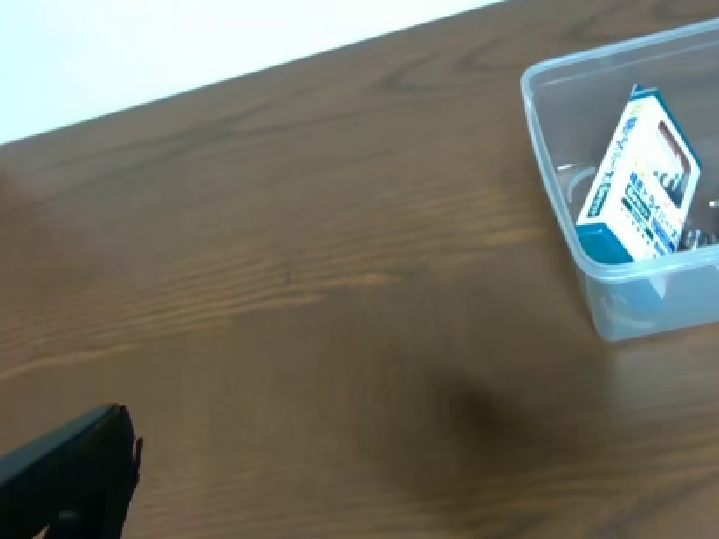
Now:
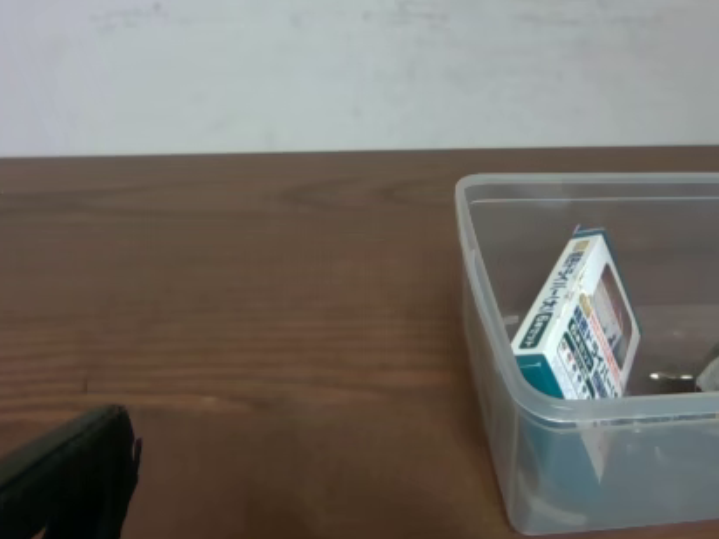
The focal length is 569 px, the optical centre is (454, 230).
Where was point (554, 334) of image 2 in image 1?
[612, 202]
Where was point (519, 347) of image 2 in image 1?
[585, 217]
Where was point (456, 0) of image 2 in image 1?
out of view
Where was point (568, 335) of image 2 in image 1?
[625, 199]
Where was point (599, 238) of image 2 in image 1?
[652, 99]
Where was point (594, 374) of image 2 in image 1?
[652, 221]
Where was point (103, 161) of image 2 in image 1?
[227, 85]
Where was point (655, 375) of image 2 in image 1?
[712, 203]
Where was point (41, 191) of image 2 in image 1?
[194, 126]
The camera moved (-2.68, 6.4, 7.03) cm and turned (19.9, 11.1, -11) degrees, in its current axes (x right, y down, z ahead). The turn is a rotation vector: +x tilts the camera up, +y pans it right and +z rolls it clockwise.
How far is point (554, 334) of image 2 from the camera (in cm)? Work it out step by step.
Match in image 1: (612, 202)
Lens distortion: small
Without the rotation = (612, 202) rotated by (-19.9, -11.1, 11) degrees = (486, 423)
Disparity in y = 423 - 334 = 89 px
Pixels from centre = 423 - 230 = 193 px
Depth = (focal length * move down - pixels from centre * move ahead) / disparity = (569 * 6.4 - 193 * 7.03) / 89 = (3641.6 - 1356.79) / 89 = 2284.81 / 89 = 25.7 cm
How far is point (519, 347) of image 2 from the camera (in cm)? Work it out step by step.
Match in image 1: (585, 217)
Lens distortion: small
Without the rotation = (585, 217) rotated by (-19.9, -11.1, 11) degrees = (457, 435)
Disparity in y = 435 - 347 = 88 px
Pixels from centre = 435 - 230 = 205 px
Depth = (focal length * move down - pixels from centre * move ahead) / disparity = (569 * 6.4 - 205 * 7.03) / 88 = (3641.6 - 1441.15) / 88 = 2200.45 / 88 = 25.0 cm
